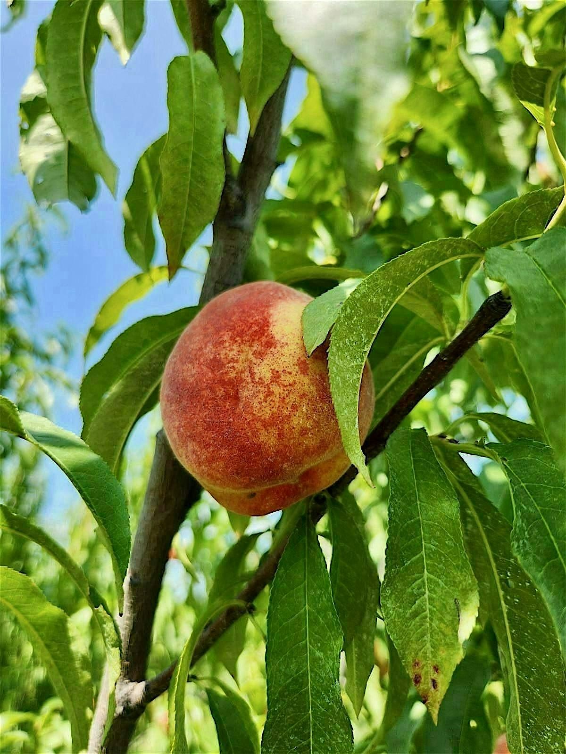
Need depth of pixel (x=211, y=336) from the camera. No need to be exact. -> Estimated at 15 in.
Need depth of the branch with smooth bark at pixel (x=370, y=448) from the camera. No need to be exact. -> Estimated at 15 in.
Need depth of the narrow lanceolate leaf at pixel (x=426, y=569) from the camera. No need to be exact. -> Estimated at 13 in.
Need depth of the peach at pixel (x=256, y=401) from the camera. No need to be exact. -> Estimated at 14 in.
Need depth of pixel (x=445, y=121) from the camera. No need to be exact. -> Estimated at 20 in.
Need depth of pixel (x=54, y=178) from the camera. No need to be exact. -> Estimated at 18 in.
